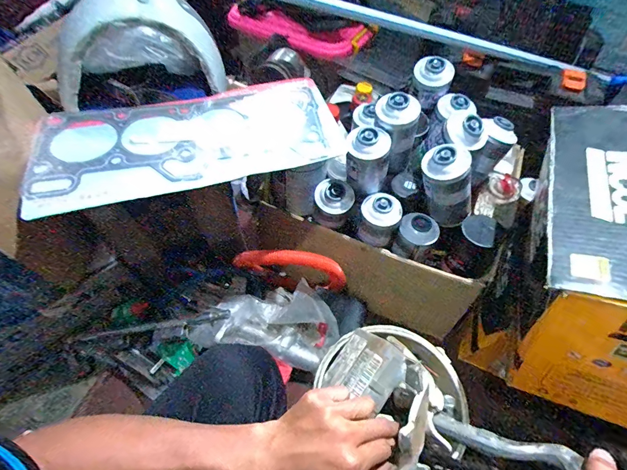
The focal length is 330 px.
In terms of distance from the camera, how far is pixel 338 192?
20.65 inches

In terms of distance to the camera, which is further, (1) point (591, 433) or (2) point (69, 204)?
(1) point (591, 433)

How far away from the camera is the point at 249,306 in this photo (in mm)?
548

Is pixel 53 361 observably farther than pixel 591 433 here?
Yes

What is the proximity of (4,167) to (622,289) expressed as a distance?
2.192 feet

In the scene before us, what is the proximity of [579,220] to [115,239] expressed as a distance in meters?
0.534

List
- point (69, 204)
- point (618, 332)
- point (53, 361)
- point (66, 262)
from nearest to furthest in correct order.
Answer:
point (618, 332) < point (69, 204) < point (66, 262) < point (53, 361)

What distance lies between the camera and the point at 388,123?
477 mm

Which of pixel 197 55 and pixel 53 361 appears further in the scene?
pixel 53 361

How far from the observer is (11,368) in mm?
523

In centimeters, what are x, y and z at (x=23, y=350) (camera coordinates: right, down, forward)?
(-44.9, 17.9, 51.8)

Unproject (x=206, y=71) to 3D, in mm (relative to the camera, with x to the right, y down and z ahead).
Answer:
(-152, -233, 477)

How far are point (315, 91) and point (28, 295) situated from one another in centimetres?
50.0

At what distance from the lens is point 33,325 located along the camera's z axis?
0.503 meters

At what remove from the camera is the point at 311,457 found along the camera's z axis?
292 mm

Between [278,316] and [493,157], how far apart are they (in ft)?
1.399

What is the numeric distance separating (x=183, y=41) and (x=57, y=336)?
0.487m

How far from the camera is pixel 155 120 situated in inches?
17.50

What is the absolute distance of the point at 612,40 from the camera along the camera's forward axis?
0.691 metres

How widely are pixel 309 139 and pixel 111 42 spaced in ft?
0.903

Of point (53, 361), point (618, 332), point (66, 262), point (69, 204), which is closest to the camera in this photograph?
point (618, 332)

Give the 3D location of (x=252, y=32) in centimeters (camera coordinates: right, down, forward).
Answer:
(-14.9, -49.6, 81.8)

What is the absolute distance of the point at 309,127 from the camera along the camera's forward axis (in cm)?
44.3
